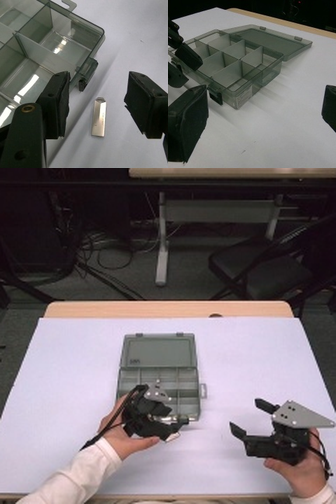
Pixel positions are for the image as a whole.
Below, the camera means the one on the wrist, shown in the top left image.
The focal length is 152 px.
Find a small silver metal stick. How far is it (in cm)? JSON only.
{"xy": [99, 116], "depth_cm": 15.2}
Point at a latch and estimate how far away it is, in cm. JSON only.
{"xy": [87, 74], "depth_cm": 13.6}
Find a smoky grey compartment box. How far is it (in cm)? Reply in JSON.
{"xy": [11, 52], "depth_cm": 14.0}
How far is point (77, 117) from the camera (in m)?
0.151
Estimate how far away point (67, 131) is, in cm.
14.5
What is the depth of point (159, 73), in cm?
18.1
